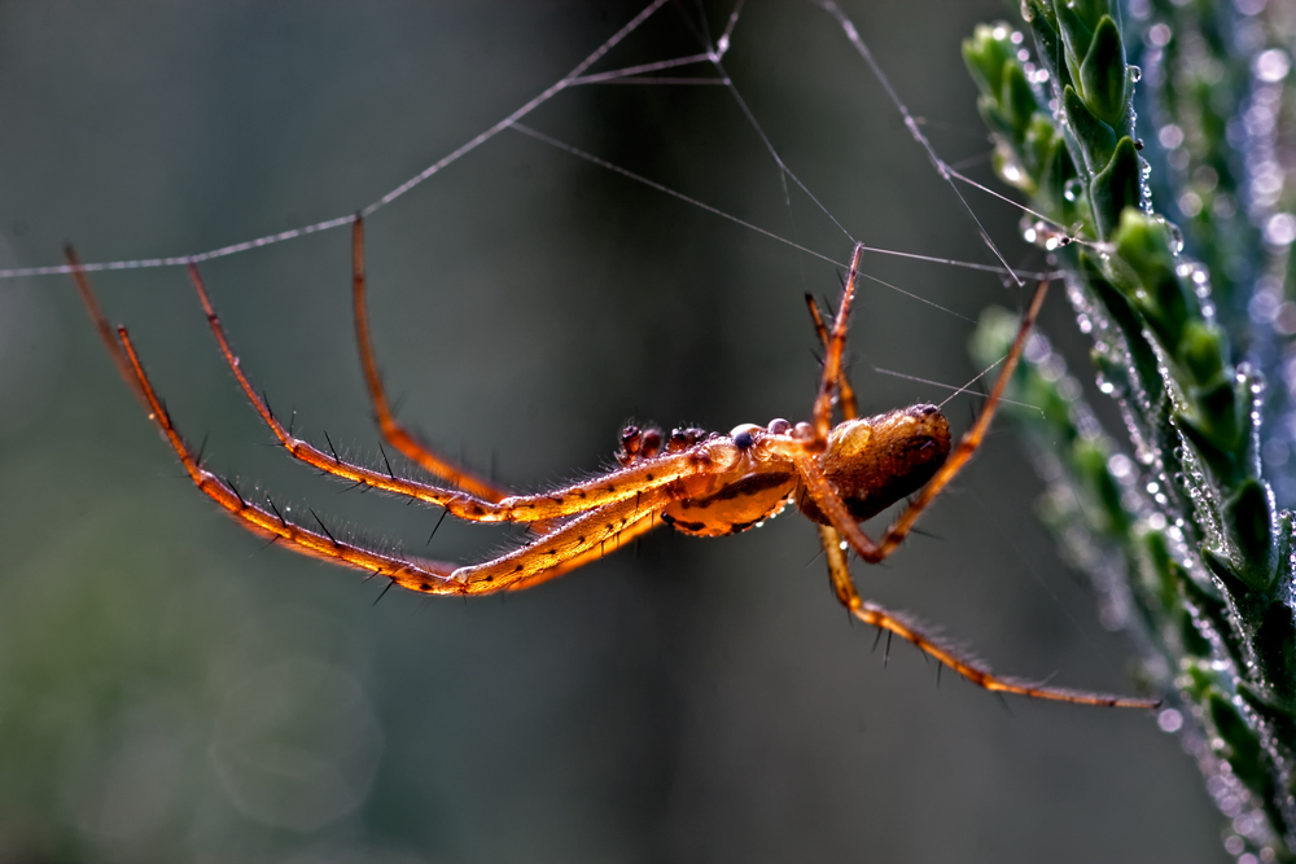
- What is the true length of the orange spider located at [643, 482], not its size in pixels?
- Somewhere around 0.032 m.
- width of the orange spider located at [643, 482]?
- Roughly 0.011 m.
